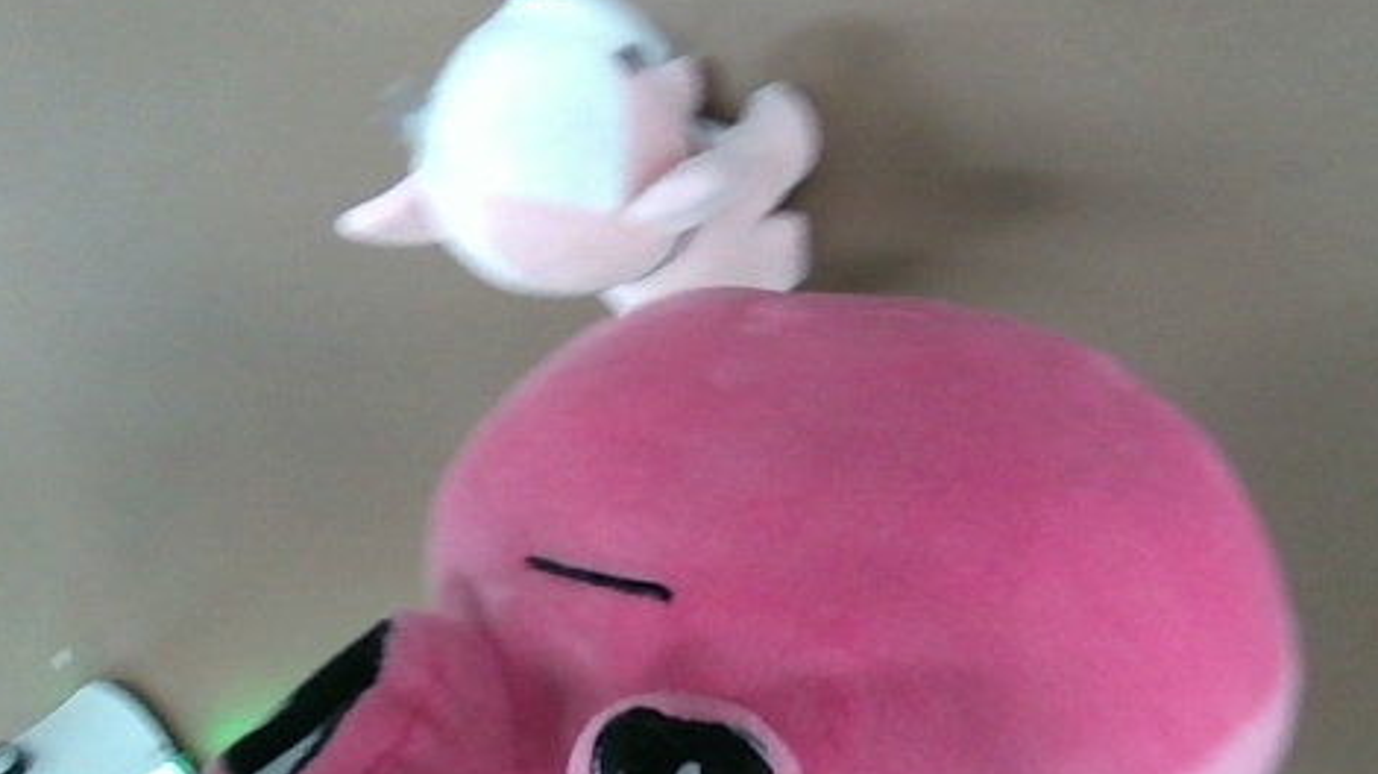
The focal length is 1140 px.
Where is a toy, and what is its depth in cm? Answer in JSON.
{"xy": [570, 168], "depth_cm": 39.7}
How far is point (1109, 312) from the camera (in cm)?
47.5
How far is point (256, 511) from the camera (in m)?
0.806
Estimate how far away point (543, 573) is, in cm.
18.7
